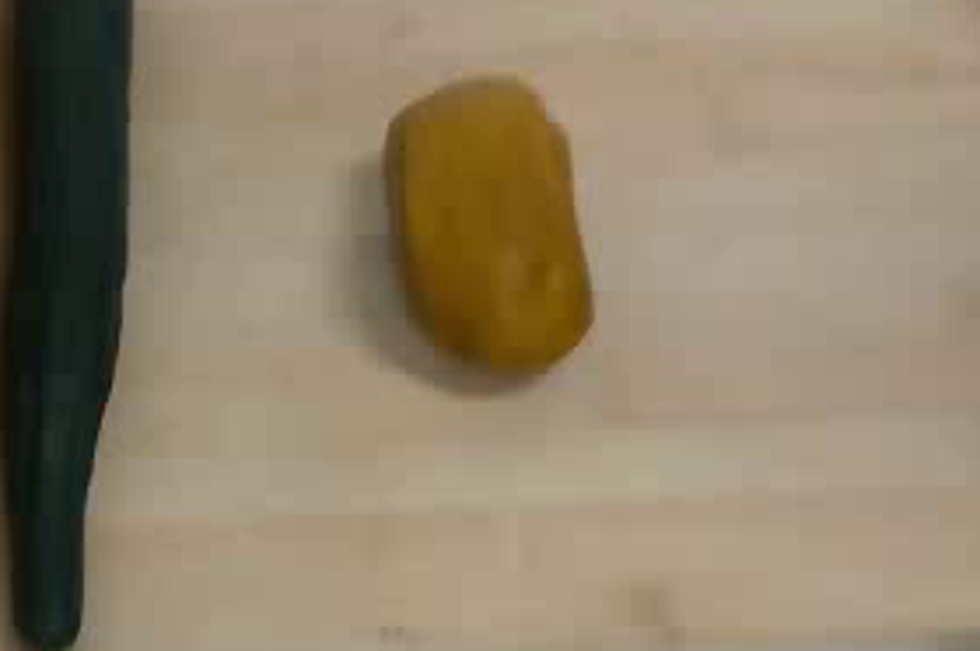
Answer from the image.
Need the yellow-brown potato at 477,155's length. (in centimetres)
Roughly 8.9cm
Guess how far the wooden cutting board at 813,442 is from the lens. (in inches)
Roughly 24.3in
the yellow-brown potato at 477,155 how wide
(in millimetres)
Roughly 50mm
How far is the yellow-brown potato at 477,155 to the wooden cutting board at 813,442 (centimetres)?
Roughly 12.9cm
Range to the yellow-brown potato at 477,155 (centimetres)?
Roughly 60.9cm
